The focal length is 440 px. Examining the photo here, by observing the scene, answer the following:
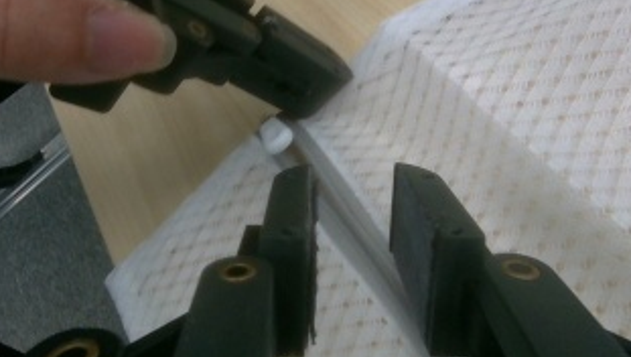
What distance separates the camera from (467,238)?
71 mm

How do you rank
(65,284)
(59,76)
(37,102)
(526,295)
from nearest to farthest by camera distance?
1. (526,295)
2. (59,76)
3. (65,284)
4. (37,102)

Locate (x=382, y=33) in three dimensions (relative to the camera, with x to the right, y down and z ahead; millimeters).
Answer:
(25, -55, 165)

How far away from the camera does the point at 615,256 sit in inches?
4.79

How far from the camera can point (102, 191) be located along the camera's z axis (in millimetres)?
197

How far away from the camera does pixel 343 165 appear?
0.156m

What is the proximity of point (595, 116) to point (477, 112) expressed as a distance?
0.034m

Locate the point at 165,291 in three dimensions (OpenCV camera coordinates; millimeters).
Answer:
(-56, 42, 164)

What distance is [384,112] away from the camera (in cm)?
16.0

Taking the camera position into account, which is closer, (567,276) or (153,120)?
(567,276)

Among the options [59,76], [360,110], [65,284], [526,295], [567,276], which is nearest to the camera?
[526,295]

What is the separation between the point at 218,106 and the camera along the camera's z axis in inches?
7.43

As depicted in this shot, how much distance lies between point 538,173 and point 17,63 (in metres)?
0.138

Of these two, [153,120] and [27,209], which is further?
[27,209]

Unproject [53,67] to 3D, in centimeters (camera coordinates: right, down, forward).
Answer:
(-5.3, -2.2, 8.8)

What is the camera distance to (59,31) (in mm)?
84

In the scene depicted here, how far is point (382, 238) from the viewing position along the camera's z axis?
14.4cm

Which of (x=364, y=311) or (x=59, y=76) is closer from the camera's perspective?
(x=59, y=76)

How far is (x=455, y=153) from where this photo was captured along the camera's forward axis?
0.146 m

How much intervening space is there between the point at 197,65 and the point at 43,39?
41 millimetres

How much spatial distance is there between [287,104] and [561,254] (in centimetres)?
9.8

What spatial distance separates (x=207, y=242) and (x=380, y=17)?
11.7 centimetres

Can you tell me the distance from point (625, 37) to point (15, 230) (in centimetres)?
129.1
